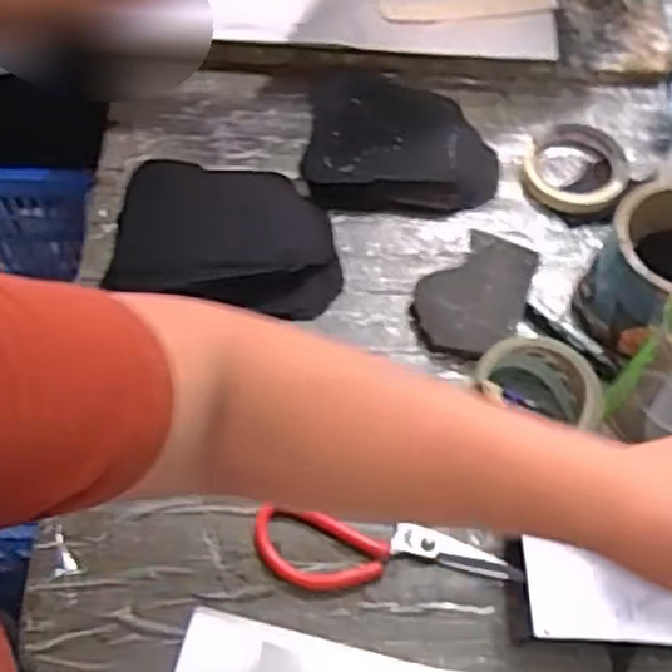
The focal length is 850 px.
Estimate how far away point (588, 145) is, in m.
0.773
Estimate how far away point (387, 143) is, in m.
0.769
